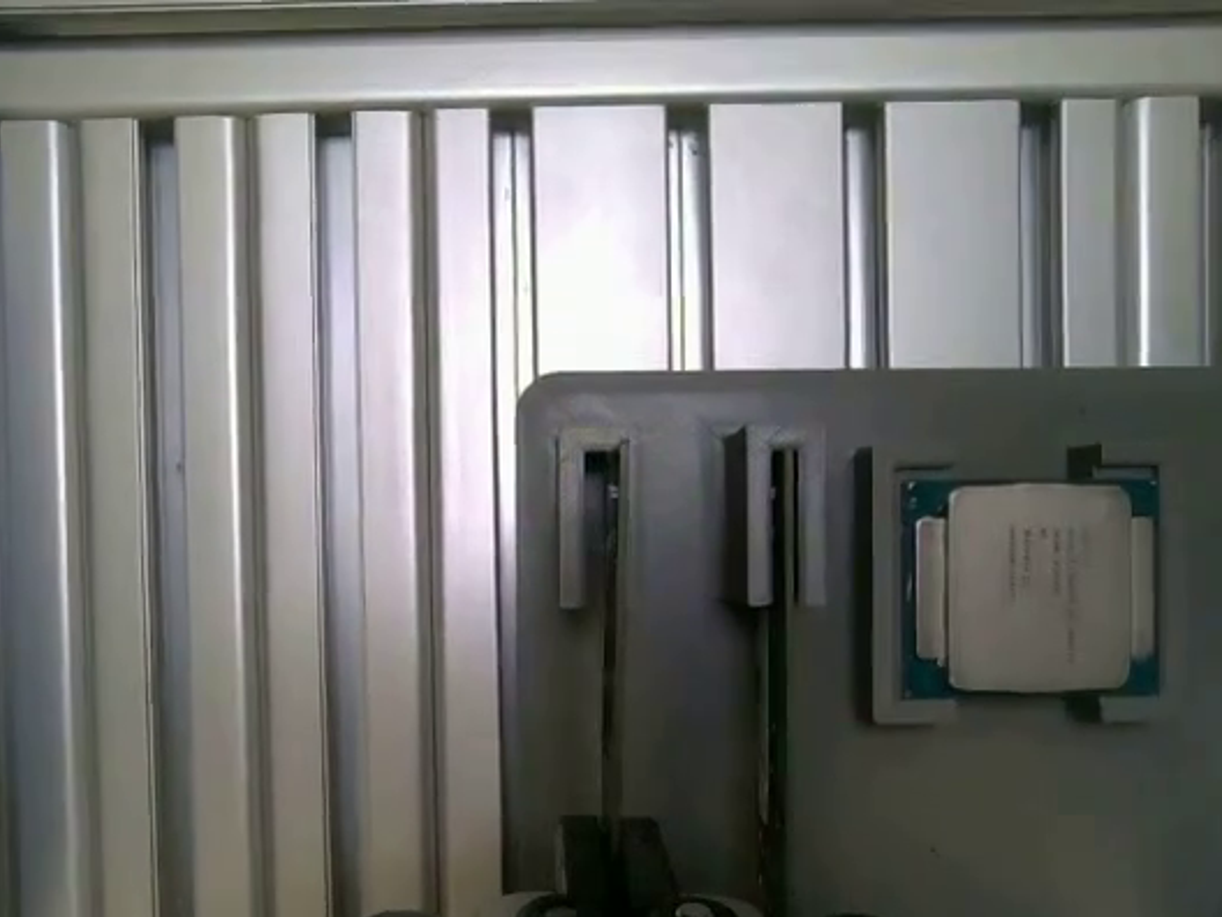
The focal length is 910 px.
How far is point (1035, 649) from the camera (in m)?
0.185
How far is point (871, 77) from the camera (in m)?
0.203
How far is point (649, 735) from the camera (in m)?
0.199
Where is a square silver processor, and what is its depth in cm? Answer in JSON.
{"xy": [1035, 549], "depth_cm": 18.4}
